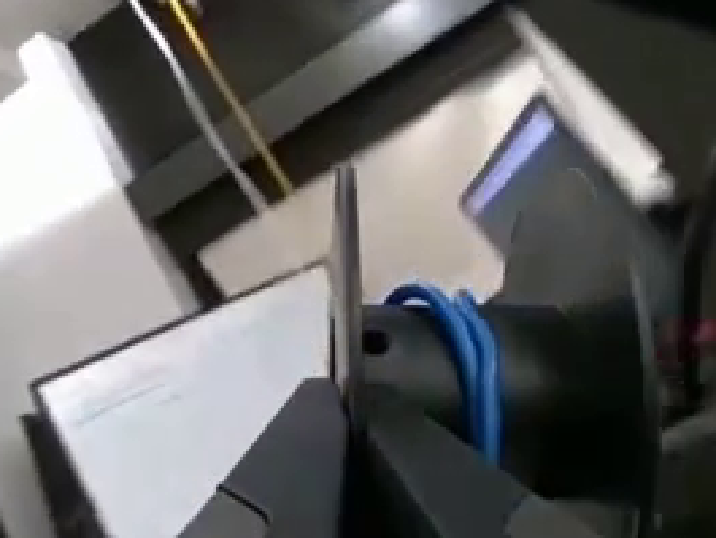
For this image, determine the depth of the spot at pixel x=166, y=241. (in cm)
around 353.7 centimetres
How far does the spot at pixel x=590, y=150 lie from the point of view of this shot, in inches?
around 34.9 inches
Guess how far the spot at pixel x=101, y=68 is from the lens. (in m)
around 3.585 metres
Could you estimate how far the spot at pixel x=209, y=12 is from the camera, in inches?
around 136.0 inches
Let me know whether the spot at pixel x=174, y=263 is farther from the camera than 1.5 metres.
yes
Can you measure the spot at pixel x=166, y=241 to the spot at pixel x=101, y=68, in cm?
around 79.0 centimetres
